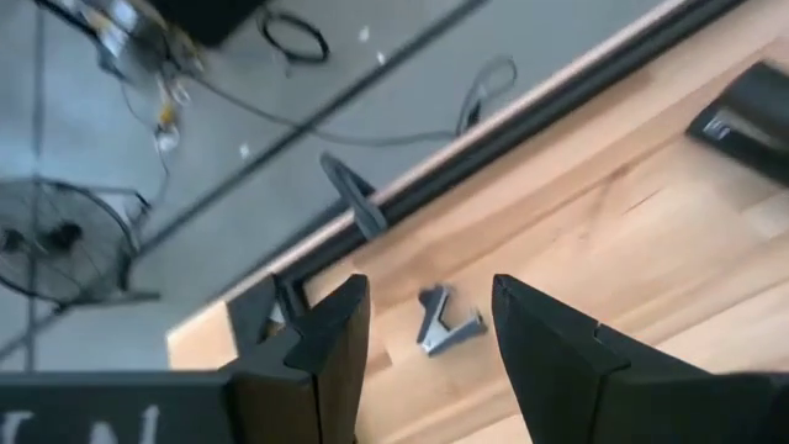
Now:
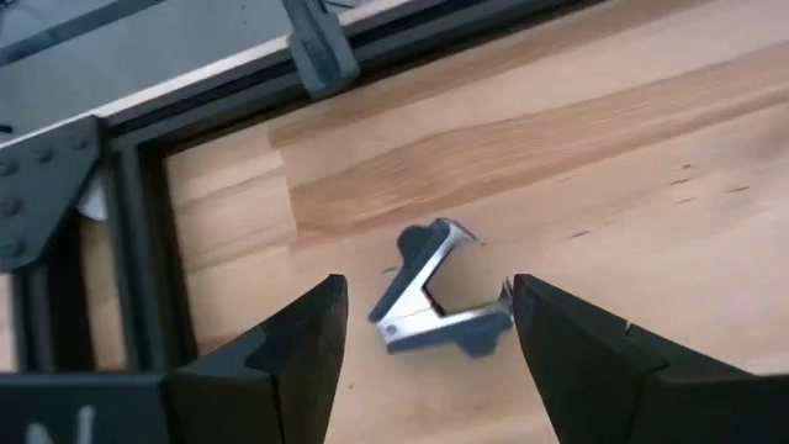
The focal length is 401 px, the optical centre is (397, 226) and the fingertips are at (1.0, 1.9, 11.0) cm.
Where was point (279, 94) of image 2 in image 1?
[352, 242]
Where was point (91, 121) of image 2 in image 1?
[270, 274]
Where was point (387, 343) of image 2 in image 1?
[428, 352]
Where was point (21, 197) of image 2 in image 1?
[243, 319]
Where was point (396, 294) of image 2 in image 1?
[426, 326]
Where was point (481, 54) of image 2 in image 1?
[445, 201]
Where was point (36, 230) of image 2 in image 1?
[252, 333]
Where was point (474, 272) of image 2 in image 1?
[461, 308]
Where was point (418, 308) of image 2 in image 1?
[437, 330]
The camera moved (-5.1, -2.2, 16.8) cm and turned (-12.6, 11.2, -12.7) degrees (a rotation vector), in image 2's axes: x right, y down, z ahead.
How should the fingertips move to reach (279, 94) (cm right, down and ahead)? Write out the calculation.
Match in image 1: (352, 242)
Lens distortion: small
Without the rotation = (352, 242) rotated by (12.6, -11.2, 12.7) degrees = (276, 132)
Shift in y = 132 - 94 = 38 px
Pixels from centre = 132 - 226 = -94 px
Depth = (focal length · move down - pixels from centre · move ahead) / shift = (401 · (-2.2) - (-94) · 16.8) / 38 = (-882.2 - (-1579.2)) / 38 = 697 / 38 = 18.3 cm
Right of the camera = (x - centre x) · depth / focal length = (279 - 397) · 18.3 / 401 = -5.4 cm
Down from the camera = (y - centre y) · depth / focal length = (94 - 226) · 18.3 / 401 = -6.0 cm
From the fingertips = (right, down, depth) - fingertips = (-5.4, -6.0, 18.3) - (1.0, 1.9, 11.0) = (-6.4, -7.9, 7.3) cm
Is that point where the fingertips would close? no
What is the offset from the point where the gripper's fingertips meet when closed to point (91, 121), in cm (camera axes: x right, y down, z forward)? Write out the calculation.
Match in image 1: (270, 274)
Lens distortion: small
Without the rotation = (270, 274) rotated by (12.6, -11.2, 12.7) degrees = (178, 145)
Shift in x = 178 - 91 = 87 px
Pixels from centre = 178 - 397 = -219 px
Depth = (focal length · move right - pixels from centre · move ahead) / shift = (401 · (-5.1) - (-219) · 16.8) / 87 = (-2045.1 - (-3679.2)) / 87 = 1634.1 / 87 = 18.8 cm
Right of the camera ≈ -14.6 cm
Down from the camera ≈ -5.0 cm
From the fingertips = (right, down, depth) - fingertips = (-14.6, -5.0, 18.8) - (1.0, 1.9, 11.0) = (-15.6, -6.9, 7.8) cm
Is that point where the fingertips would close? no
